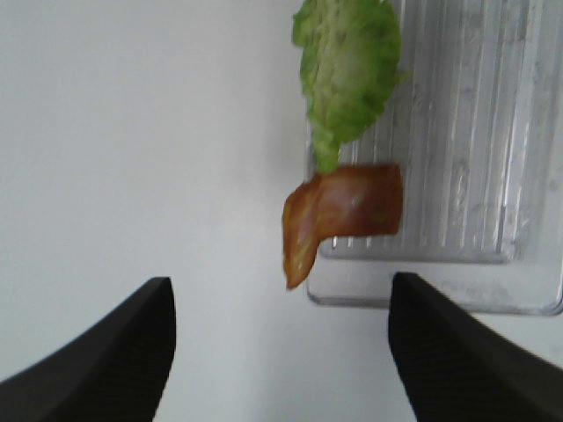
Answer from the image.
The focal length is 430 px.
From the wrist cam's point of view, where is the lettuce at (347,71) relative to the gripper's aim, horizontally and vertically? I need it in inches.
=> right: 1.6 inches, then up: 1.9 inches
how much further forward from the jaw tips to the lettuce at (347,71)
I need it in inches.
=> 5.8 inches
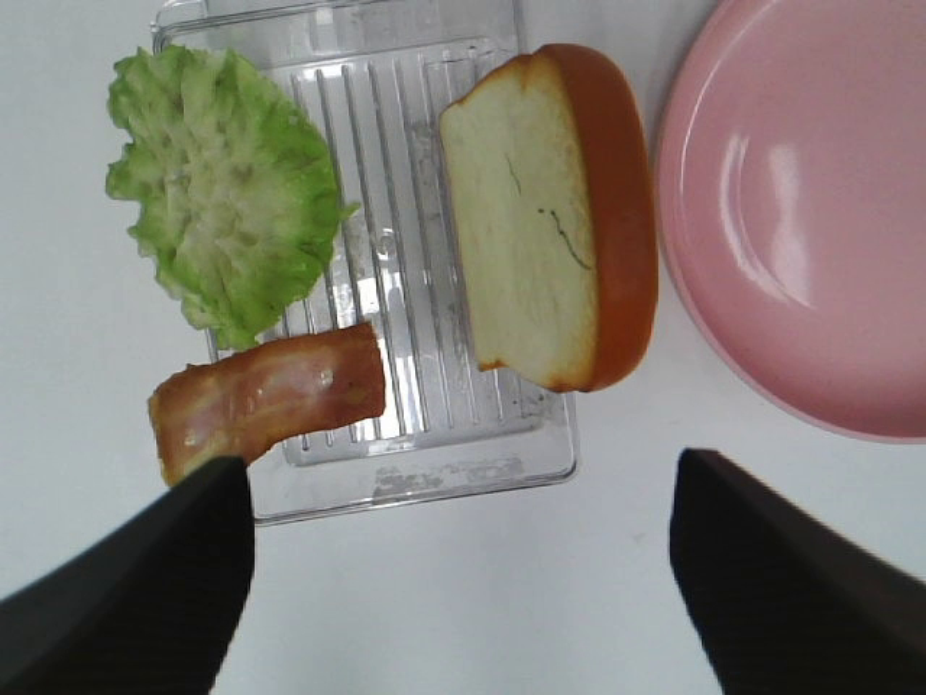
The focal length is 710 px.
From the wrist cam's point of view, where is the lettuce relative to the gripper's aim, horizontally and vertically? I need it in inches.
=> left: 3.5 inches, then up: 0.6 inches
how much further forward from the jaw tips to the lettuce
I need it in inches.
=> 7.0 inches
